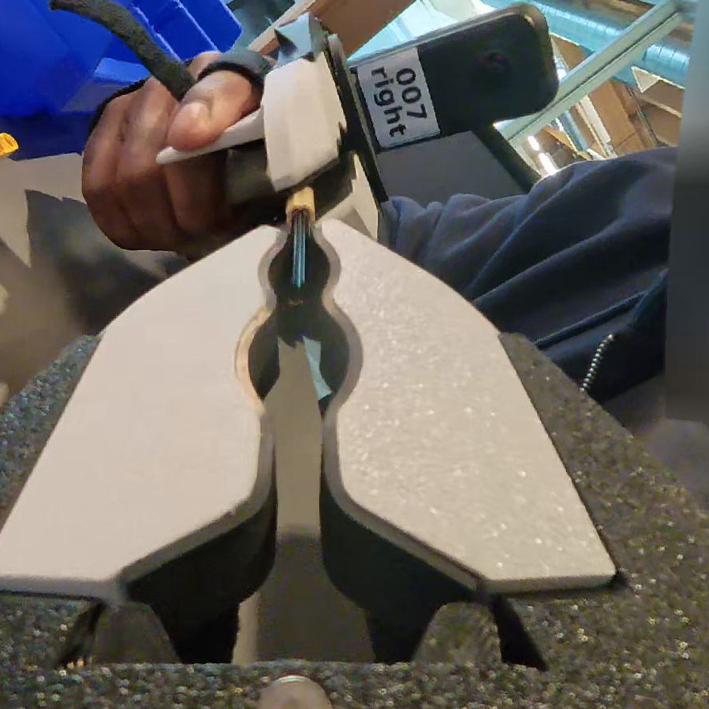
**Question:** How much distance separates the camera from the thin blue axle at (297, 259), in inches?
**Answer:** Around 5.0 inches.

**Question:** Which is nearer to the camera, would you say: the spot at (1, 288) or the spot at (653, 573)?
**Answer:** The spot at (653, 573).

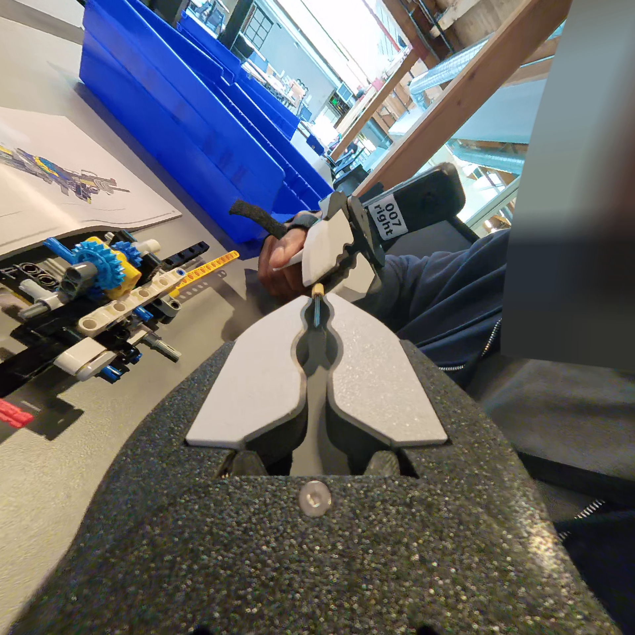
**Question:** How much distance separates the camera from the part-built model at (96, 292), in inches?
**Answer:** Around 4.9 inches.

**Question:** Which is nearer to the camera, would you say: the open instruction booklet at (68, 178) or the spot at (30, 588)?
**Answer:** The spot at (30, 588).

